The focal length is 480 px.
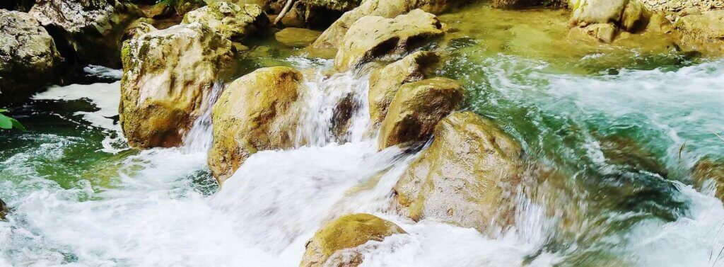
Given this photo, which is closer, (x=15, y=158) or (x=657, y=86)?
(x=657, y=86)

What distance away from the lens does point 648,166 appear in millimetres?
3814

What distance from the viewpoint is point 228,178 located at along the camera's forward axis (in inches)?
216

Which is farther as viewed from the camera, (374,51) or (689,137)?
(374,51)

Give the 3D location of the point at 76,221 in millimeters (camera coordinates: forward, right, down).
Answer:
(4875, -2909, 894)

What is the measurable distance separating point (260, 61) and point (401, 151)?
156 inches

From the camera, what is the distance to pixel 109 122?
7449mm

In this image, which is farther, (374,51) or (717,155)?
(374,51)

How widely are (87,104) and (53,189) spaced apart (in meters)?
3.20

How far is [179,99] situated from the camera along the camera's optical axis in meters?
6.48

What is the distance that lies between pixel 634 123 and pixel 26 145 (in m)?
7.51

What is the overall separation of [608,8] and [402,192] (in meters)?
4.60

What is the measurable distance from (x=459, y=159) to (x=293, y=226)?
1641 mm

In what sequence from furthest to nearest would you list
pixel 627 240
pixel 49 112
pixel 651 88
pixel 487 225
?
pixel 49 112 → pixel 651 88 → pixel 487 225 → pixel 627 240

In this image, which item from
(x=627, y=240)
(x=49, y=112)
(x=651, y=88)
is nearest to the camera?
(x=627, y=240)

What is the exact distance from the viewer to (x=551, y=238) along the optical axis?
356cm

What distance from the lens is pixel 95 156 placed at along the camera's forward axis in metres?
6.37

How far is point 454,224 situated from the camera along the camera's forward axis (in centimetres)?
391

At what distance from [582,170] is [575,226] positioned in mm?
592

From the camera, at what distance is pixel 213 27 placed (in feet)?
30.6

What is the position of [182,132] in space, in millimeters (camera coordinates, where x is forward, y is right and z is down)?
(6441, -2415, -19)

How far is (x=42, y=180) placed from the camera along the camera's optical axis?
5.61 m

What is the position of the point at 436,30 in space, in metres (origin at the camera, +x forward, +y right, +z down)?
(7.57, 1.18, -1.63)
